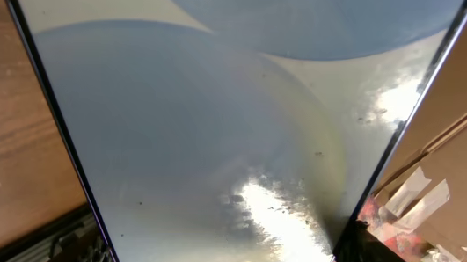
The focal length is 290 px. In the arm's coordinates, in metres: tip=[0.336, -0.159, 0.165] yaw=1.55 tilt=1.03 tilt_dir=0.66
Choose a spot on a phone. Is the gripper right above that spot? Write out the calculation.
Phone: at (234, 88)
Spot straight below the gripper: (211, 239)
Error right in the image ≈ 0.024 m
Error up in the image ≈ 0.049 m
Image right, in the arm's axes = (cos(yaw), sin(yaw)) = (cos(1.55), sin(1.55)) = (0.021, 1.000)
Image up, in the arm's axes = (-sin(yaw), cos(yaw)) = (-1.000, 0.021)
Move = error right * image right + error up * image up = 0.024 * (0.021, 1.000) + 0.049 * (-1.000, 0.021) = (-0.048, 0.025) m
Goal = tip + move = (0.336, -0.159) + (-0.048, 0.025) = (0.288, -0.134) m
Distance to move = sqrt((-0.048)^2 + 0.025^2) = 0.054 m
Lined up (within 0.02 m)? 0.054 >= 0.02, so no
